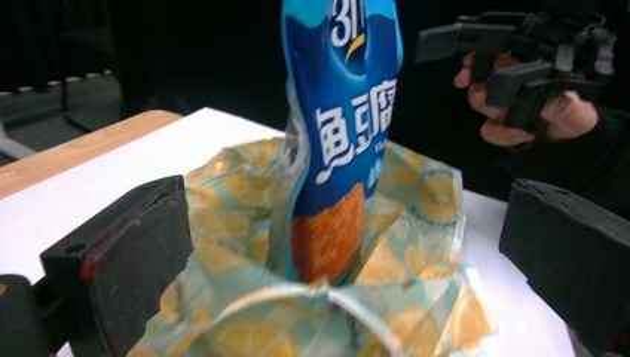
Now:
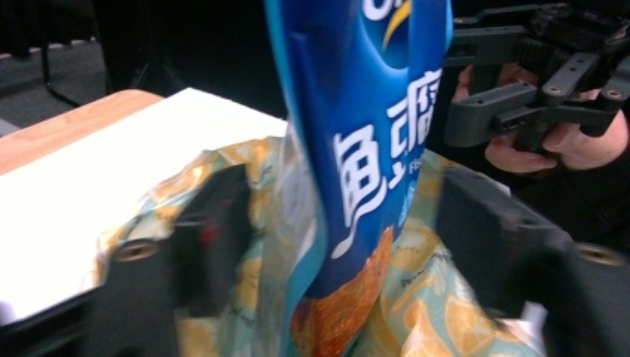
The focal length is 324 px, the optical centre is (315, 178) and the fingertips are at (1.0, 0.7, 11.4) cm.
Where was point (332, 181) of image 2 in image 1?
[314, 134]
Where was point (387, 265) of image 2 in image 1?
[362, 219]
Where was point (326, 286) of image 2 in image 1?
[313, 205]
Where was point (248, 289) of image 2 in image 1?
[260, 252]
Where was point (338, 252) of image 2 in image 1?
[319, 179]
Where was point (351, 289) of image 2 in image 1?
[331, 217]
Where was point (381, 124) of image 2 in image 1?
[347, 108]
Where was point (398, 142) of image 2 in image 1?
[361, 123]
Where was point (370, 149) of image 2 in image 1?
[340, 123]
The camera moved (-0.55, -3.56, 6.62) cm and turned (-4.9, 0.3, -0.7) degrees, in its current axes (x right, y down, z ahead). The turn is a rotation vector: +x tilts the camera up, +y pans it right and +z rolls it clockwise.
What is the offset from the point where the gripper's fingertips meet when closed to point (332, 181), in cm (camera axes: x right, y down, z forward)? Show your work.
Same point in image 1: (314, 134)
Lens distortion: small
Without the rotation = (314, 134) rotated by (4.9, -0.3, 0.7) degrees = (313, 105)
Disparity in y = 105 − 181 = -76 px
Pixels from centre = 105 − 178 = -73 px
Depth = (focal length × move down − pixels from centre × move ahead) / disparity = (324 × (-3.56) − (-73) × 6.62) / (-76) = (-1153.44 − (-483.26)) / (-76) = -670.18 / (-76) = 8.8 cm
Right of the camera = (x − centre x) × depth / focal length = (332 − 315) × 8.8 / 324 = 0.5 cm
Down from the camera = (y − centre y) × depth / focal length = (181 − 178) × 8.8 / 324 = 0.1 cm
Offset = (right, down, depth) − fingertips = (0.5, 0.1, 8.8) − (1.0, 0.7, 11.4) = (-0.5, -0.6, -2.6) cm
If I closed now, would that point be between the fingertips? maybe
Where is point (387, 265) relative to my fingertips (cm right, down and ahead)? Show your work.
Same point in image 1: (362, 219)
Lens distortion: small
Without the rotation = (362, 219) rotated by (4.9, -0.3, 0.7) degrees = (360, 192)
Disparity in y = 192 − 265 = -73 px
Pixels from centre = 192 − 178 = 14 px
Depth = (focal length × move down − pixels from centre × move ahead) / disparity = (324 × (-3.56) − 14 × 6.62) / (-73) = (-1153.44 − 92.68) / (-73) = -1246.12 / (-73) = 17.1 cm
Right of the camera = (x − centre x) × depth / focal length = (387 − 315) × 17.1 / 324 = 3.8 cm
Down from the camera = (y − centre y) × depth / focal length = (265 − 178) × 17.1 / 324 = 4.6 cm
Offset = (right, down, depth) − fingertips = (3.8, 4.6, 17.1) − (1.0, 0.7, 11.4) = (2.8, 3.9, 5.7) cm
If I closed now, would that point be between the fingertips? no
